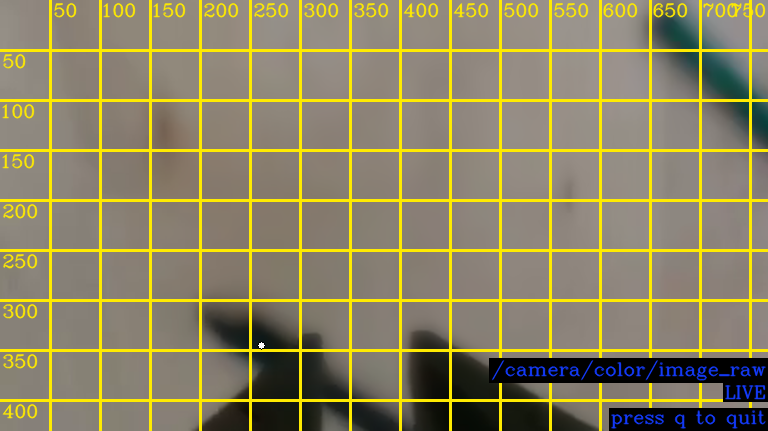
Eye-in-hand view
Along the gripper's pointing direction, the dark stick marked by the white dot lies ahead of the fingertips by 5.5 centimetres.
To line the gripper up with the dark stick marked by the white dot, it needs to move 2.7 centimetres to the left.
